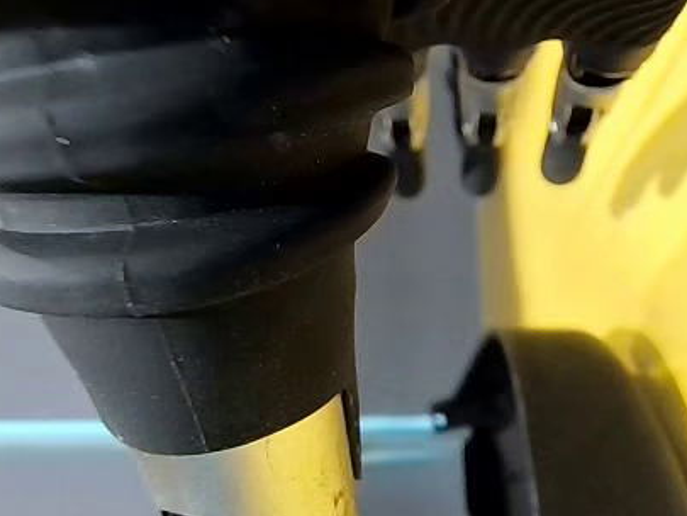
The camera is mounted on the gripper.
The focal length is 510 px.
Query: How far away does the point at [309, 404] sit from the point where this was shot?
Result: The camera is 3.1 in from the point at [309, 404].
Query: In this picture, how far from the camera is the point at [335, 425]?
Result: 3.2 in or so.
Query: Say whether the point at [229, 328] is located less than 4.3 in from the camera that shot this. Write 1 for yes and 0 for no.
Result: 1
